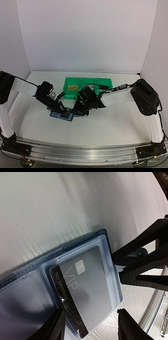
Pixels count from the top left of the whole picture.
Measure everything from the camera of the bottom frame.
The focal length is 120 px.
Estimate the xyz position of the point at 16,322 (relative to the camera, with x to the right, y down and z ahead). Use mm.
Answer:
(-51, 49, 71)

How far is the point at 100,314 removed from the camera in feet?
0.42

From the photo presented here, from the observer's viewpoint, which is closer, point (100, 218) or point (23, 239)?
point (23, 239)

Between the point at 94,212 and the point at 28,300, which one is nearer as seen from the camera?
the point at 28,300

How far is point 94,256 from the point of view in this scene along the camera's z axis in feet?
0.38

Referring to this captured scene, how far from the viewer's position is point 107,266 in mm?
131

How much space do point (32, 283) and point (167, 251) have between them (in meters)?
0.11

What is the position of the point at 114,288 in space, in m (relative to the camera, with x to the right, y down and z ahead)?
(0.039, 0.041, 0.144)

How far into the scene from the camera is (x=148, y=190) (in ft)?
0.73

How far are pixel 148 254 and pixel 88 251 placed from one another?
57mm

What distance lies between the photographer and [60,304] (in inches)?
3.71

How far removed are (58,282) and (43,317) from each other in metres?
0.03

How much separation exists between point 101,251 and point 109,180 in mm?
96

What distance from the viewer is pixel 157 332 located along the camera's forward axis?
45.7 centimetres

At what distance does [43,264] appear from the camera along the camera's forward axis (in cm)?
8.4

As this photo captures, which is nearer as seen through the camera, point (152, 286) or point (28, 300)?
point (28, 300)

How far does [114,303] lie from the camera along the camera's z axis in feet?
0.49
